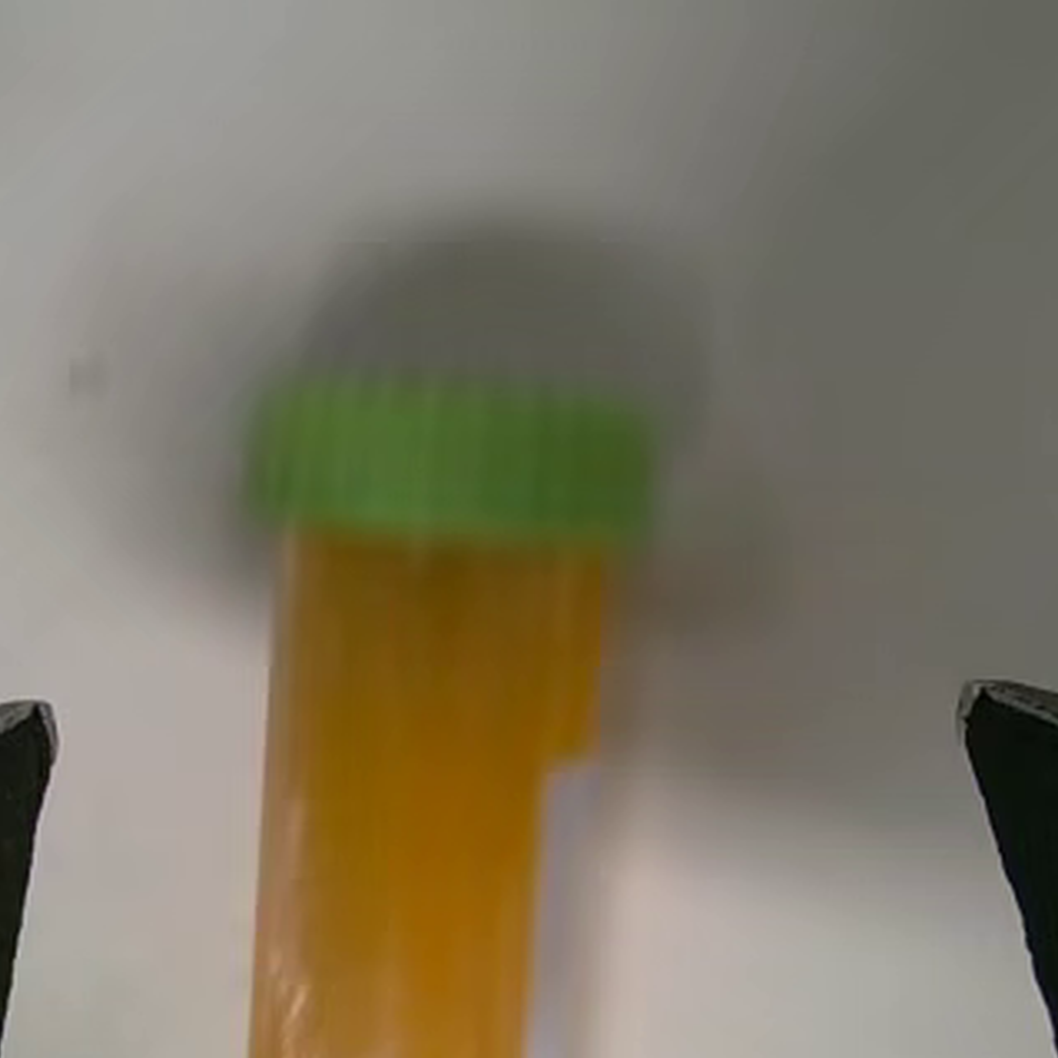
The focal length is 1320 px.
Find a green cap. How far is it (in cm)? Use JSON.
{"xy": [456, 459], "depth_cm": 10.5}
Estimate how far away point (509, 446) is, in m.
0.106
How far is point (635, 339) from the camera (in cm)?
12.4
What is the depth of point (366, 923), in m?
0.120
